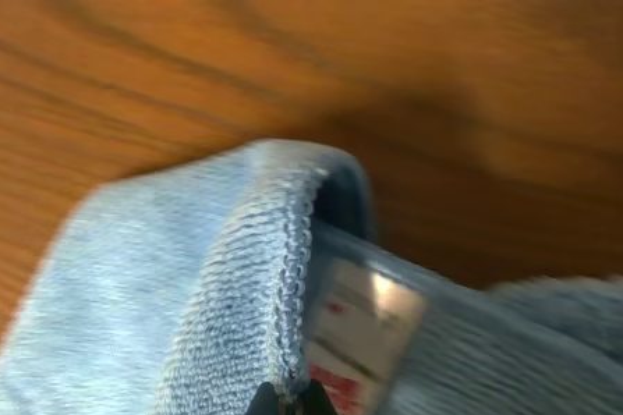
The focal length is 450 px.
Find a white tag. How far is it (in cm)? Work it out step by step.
Position in the image: (367, 318)
Edges: (311, 327), (393, 368)
Span in the image = sqrt((393 - 311)^2 + (368 - 327)^2) = 92 px
Real span ≈ 2.5 cm
Depth = focal length * real span / span in the image = 450 * 2.5 / 92 = 12.2 cm
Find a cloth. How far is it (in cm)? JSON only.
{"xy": [559, 401], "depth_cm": 11.1}
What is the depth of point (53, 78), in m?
0.172
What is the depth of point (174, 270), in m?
0.153
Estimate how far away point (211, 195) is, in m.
0.149
